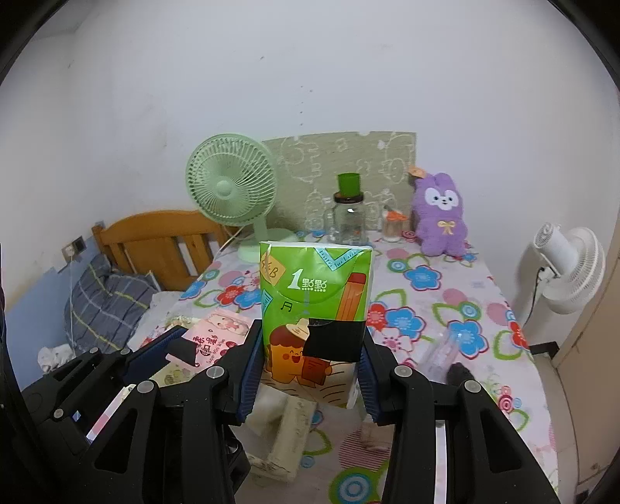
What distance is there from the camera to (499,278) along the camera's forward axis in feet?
2.156

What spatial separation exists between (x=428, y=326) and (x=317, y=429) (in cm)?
24.0

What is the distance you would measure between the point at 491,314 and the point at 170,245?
3.424 feet

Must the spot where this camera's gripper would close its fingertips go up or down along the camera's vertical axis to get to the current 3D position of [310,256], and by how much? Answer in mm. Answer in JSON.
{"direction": "up", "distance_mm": 40}

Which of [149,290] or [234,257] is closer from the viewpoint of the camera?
[234,257]

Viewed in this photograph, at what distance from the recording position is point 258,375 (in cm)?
9.4

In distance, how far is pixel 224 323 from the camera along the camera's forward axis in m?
0.157

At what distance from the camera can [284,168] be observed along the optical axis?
64.4 centimetres

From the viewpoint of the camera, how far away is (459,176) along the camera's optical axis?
21.12 inches

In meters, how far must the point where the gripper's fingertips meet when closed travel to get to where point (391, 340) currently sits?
0.263

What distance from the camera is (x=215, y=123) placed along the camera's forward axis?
0.594m

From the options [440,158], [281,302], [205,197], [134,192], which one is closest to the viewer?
[281,302]

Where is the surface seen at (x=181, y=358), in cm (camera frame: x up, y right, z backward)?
(-5.6, -7.6, -12.1)

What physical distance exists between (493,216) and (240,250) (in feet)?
2.522

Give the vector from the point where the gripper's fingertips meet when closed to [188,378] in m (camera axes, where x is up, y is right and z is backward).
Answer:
(-0.127, -0.175, -0.158)

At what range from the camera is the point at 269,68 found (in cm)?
48.0

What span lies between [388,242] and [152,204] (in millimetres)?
886

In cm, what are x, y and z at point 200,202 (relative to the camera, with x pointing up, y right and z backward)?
(14.5, -24.9, -50.0)

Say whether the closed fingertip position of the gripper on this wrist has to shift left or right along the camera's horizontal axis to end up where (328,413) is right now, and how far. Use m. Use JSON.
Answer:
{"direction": "right", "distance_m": 0.025}

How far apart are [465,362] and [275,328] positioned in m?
0.323

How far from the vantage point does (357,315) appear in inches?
3.61

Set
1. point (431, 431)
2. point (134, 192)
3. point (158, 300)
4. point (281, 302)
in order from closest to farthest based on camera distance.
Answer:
point (431, 431) < point (281, 302) < point (158, 300) < point (134, 192)

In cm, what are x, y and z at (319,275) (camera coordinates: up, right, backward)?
(-0.4, 0.5, -9.6)

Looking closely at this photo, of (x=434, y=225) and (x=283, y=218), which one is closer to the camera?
(x=434, y=225)

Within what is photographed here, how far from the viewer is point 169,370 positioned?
259 millimetres

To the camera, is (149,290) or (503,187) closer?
(503,187)

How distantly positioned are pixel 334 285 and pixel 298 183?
0.619 metres
